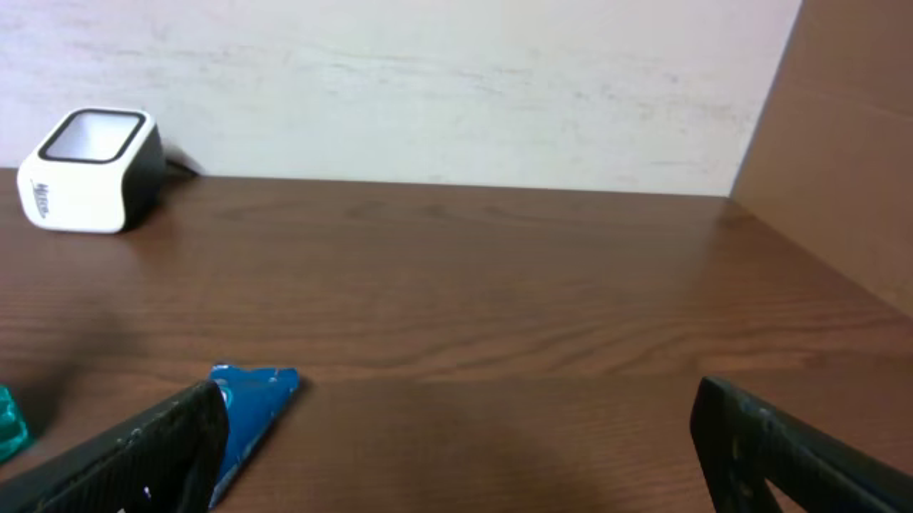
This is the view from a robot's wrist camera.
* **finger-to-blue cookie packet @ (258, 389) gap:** 0.206 m
